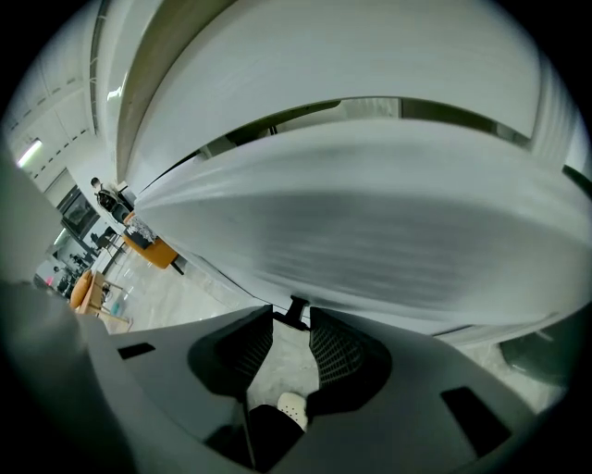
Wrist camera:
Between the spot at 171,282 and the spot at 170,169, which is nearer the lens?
The spot at 170,169.
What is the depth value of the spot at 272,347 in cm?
50 centimetres.
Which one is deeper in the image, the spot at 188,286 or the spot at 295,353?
The spot at 188,286.
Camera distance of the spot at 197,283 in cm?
84 centimetres.
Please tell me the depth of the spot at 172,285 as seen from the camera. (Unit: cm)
89 centimetres.
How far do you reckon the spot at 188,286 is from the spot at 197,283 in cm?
10 centimetres.
